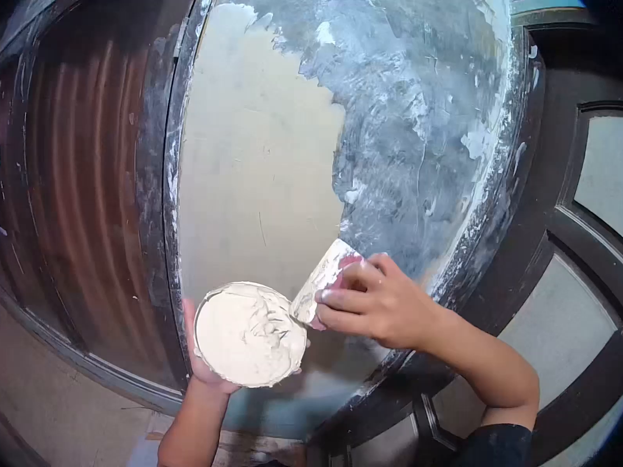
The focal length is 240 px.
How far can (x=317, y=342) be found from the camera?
61.2 centimetres

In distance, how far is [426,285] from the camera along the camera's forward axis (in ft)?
1.682

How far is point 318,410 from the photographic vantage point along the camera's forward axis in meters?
0.772

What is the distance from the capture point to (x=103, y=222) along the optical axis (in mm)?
621

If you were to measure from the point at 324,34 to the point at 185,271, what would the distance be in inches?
20.76

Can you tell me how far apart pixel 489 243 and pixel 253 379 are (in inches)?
19.68

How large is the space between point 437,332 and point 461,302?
0.357m

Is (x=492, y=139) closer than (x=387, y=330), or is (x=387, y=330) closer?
(x=387, y=330)

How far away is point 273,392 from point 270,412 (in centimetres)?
17.0

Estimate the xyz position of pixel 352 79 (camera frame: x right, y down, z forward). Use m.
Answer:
(0.068, -0.242, 0.318)

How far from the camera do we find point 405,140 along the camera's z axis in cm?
36.6

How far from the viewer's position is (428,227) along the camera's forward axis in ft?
1.447

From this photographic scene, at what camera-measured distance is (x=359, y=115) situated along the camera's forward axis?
0.346 m

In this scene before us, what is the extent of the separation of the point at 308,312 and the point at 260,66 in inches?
14.59

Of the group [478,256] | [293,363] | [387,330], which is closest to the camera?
[387,330]

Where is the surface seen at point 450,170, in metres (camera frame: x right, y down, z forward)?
(0.264, -0.119, 0.388)

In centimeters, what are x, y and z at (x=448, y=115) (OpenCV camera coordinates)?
(24.8, -21.1, 34.0)

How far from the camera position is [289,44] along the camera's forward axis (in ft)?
0.939

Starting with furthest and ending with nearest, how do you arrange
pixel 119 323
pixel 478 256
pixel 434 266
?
pixel 119 323
pixel 434 266
pixel 478 256

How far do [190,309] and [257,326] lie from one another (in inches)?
3.59

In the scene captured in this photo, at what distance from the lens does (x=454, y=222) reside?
0.440m

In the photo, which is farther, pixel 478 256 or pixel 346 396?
pixel 346 396

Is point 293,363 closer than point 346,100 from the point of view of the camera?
Yes
